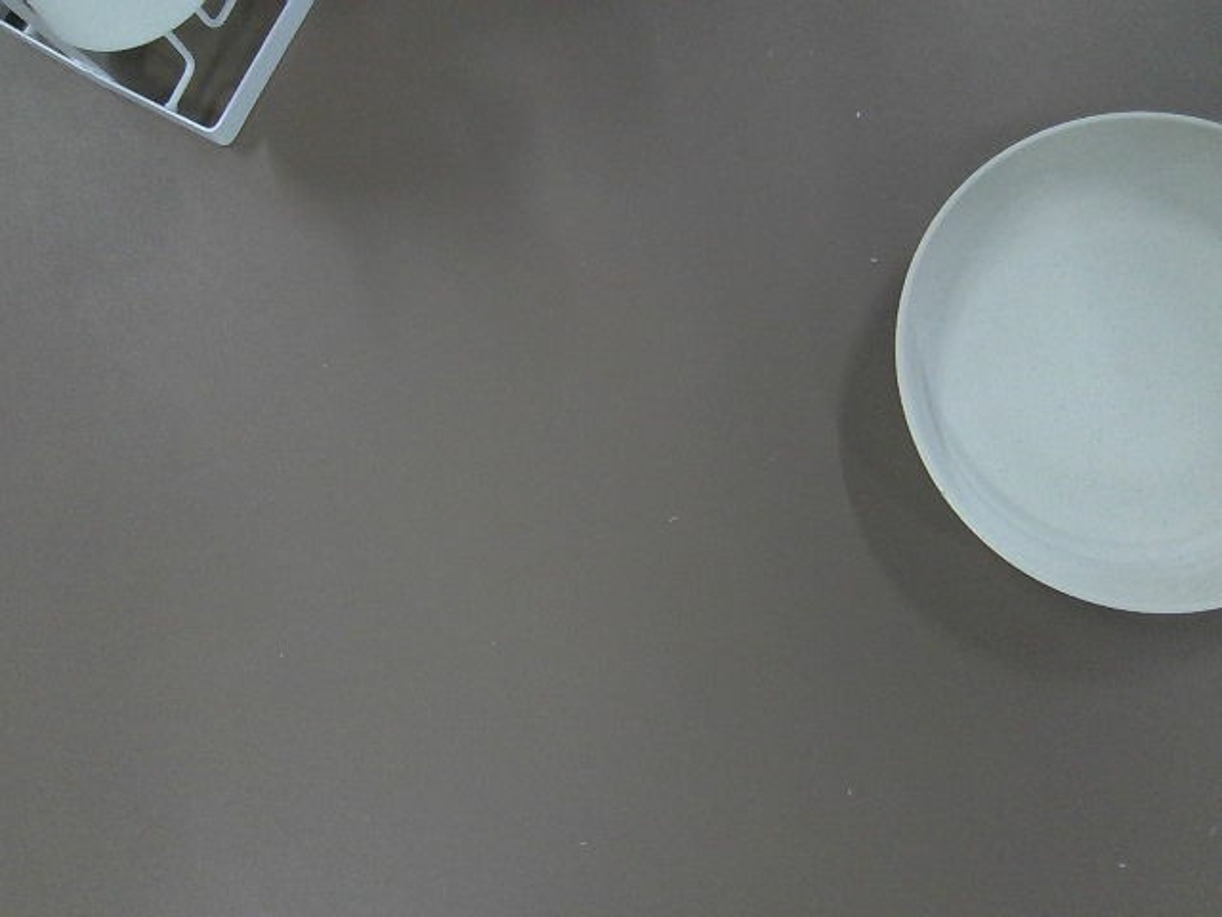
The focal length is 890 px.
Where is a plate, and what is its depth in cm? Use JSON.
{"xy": [1058, 329], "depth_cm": 37.4}
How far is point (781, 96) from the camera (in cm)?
39.1
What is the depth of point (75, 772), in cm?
37.8
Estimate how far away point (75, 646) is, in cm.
38.3
